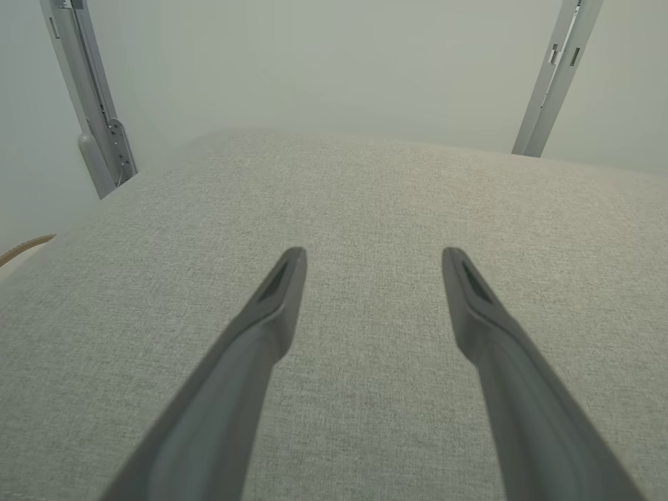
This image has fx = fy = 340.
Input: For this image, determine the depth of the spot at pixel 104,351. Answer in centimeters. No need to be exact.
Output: 21 centimeters
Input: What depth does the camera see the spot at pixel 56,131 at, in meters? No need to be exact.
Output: 0.67 meters
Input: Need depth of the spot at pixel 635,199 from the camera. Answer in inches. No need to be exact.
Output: 14 inches
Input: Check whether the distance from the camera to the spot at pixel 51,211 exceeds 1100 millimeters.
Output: nope
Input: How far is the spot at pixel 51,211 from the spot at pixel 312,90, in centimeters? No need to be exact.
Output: 57 centimeters
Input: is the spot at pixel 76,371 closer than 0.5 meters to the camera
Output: yep
